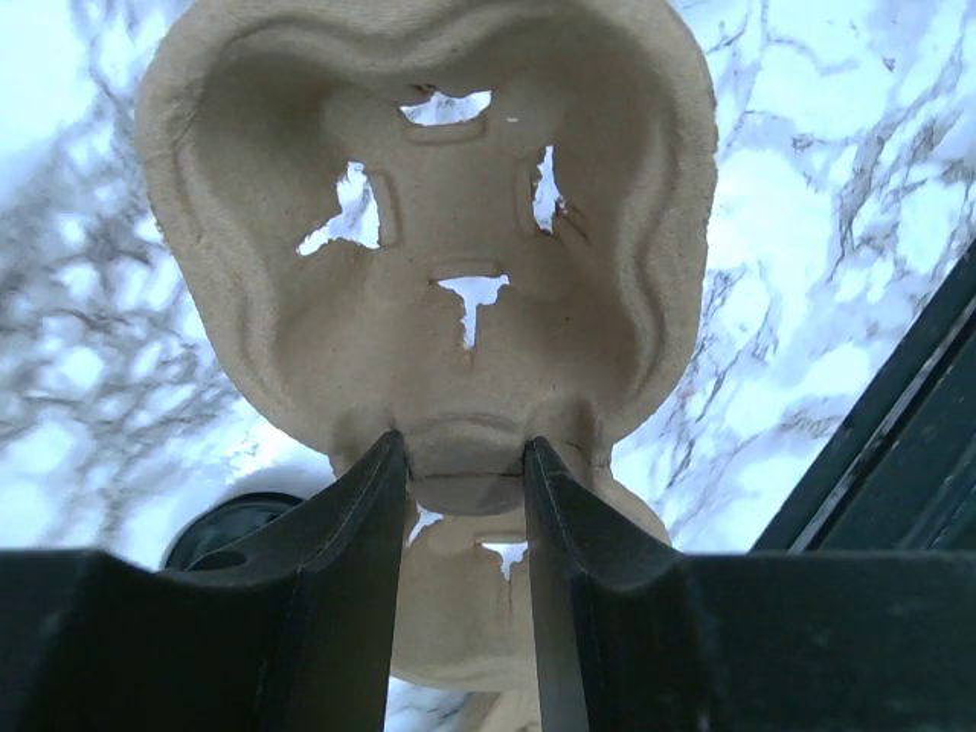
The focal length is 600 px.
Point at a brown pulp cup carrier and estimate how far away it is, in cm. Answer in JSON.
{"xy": [269, 92], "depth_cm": 11.0}
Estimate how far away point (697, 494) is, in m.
0.347
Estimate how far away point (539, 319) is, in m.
0.156
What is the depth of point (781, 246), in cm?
33.9
